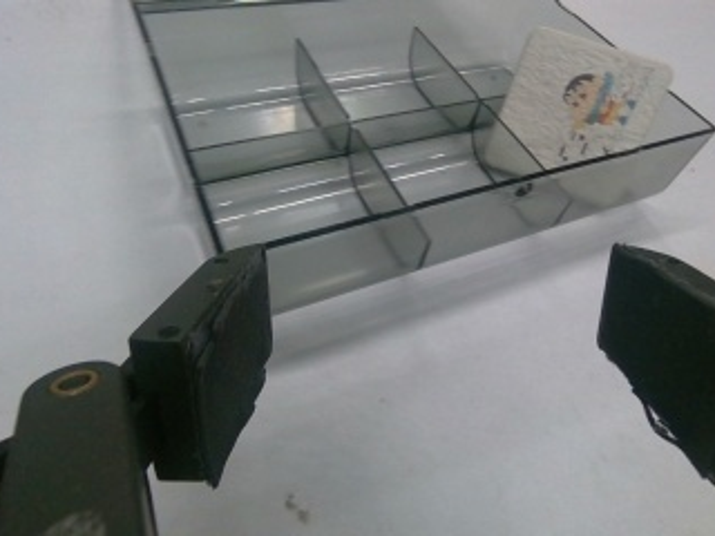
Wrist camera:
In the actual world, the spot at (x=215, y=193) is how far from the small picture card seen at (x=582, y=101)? ~14.7 centimeters.
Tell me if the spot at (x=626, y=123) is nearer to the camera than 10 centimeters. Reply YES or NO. NO.
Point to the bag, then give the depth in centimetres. I can't spot any bag.
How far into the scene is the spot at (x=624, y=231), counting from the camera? ~19.8 centimeters.
